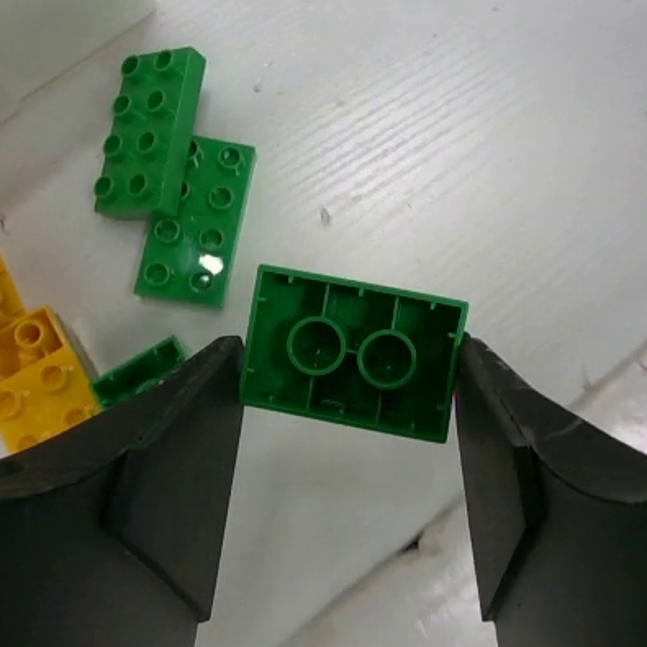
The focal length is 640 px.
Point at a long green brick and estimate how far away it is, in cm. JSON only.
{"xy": [154, 108], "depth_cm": 22.6}
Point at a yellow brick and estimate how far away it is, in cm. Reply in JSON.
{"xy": [27, 372], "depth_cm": 20.7}
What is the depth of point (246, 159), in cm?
24.1
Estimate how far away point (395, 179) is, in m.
0.258
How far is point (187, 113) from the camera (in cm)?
23.3
